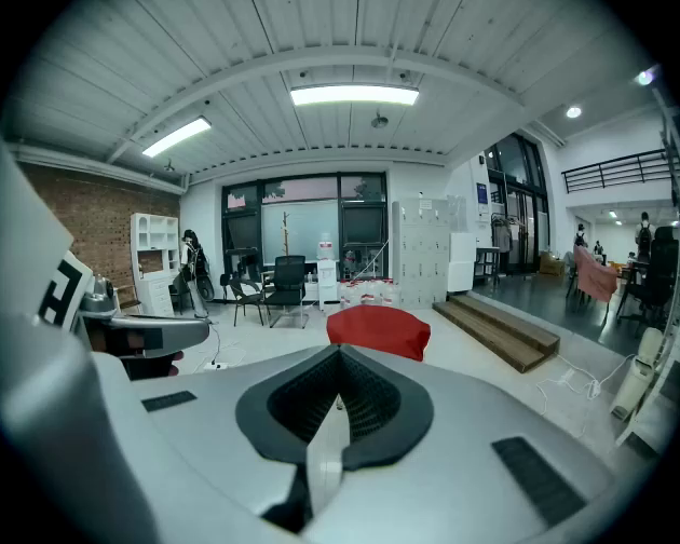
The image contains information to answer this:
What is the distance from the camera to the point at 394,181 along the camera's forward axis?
2603 mm

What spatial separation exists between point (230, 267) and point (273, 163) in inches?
91.27

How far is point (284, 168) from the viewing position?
261.5 cm

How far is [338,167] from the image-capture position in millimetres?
2699

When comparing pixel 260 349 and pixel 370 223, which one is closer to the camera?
pixel 260 349

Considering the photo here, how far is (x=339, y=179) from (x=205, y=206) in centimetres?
284.1

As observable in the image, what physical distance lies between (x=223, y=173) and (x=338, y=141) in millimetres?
2310

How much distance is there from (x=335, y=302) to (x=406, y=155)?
288.8cm

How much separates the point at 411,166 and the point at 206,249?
4343 mm

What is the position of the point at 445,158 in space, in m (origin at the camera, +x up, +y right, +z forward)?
(2.178, 2.000, 2.383)

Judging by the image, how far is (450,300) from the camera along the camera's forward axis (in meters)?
2.360

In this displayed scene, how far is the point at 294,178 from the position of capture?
291.7 cm

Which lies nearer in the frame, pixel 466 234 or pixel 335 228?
pixel 466 234

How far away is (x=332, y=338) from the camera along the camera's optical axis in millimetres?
732

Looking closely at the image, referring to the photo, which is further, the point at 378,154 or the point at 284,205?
the point at 284,205

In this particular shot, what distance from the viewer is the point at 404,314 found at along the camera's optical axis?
0.885 m

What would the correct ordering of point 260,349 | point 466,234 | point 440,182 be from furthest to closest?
1. point 440,182
2. point 466,234
3. point 260,349

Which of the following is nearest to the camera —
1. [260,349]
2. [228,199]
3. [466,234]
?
[260,349]

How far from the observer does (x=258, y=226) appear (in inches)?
118.49

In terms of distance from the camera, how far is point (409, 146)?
229.6 cm

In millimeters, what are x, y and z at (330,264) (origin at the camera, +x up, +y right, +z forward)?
(110, -144, 2541)

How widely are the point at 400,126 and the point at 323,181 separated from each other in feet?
5.516

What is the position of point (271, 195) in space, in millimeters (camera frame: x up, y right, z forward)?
(1537, -1394, 2982)
